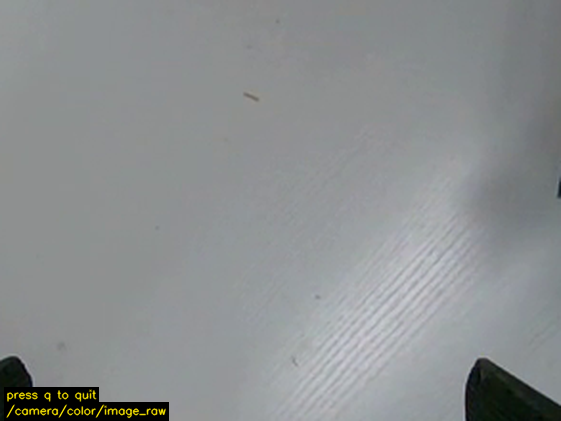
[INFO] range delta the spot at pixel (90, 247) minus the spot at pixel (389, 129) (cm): 8.4
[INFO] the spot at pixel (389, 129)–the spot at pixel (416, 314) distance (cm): 12.2
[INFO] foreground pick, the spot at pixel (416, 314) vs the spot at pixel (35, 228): spot at pixel (416, 314)
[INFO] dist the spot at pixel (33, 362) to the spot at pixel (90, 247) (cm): 11.3
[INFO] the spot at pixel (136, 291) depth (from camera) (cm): 56.7
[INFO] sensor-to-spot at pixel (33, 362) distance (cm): 60.4
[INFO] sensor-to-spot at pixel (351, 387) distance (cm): 51.0
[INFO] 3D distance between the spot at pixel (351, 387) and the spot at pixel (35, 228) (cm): 28.0
